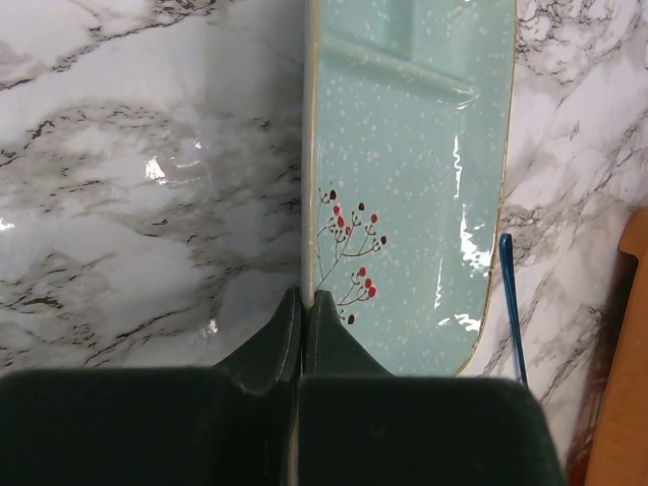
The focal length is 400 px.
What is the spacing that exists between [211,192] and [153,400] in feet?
0.403

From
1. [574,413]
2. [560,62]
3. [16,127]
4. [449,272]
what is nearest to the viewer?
[16,127]

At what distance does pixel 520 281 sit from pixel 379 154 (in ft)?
0.545

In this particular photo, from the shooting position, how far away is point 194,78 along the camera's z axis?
138 mm

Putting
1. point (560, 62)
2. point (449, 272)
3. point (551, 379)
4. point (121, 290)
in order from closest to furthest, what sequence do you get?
point (121, 290) < point (449, 272) < point (560, 62) < point (551, 379)

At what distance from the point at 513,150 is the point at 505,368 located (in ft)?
0.510

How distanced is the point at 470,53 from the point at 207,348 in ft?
0.616

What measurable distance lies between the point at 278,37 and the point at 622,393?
400 millimetres

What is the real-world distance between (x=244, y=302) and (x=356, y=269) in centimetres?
5.0

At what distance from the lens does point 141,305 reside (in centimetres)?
14.1

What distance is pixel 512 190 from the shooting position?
10.04 inches

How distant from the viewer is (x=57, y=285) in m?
0.126

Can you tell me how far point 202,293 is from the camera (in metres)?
0.152

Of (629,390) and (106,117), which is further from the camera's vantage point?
(629,390)

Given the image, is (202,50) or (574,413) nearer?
(202,50)

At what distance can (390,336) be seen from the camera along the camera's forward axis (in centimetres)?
19.5

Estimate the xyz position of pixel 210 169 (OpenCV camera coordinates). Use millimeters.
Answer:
(-42, -27, 146)

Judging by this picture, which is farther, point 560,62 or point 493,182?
point 560,62

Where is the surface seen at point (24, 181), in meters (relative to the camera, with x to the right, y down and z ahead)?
(-0.088, -0.018, 0.117)

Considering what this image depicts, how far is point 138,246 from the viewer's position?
13.7 centimetres

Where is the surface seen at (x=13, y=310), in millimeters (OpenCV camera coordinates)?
(-94, 21, 120)

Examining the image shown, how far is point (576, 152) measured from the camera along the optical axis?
0.294m

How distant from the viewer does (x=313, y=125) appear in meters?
0.151
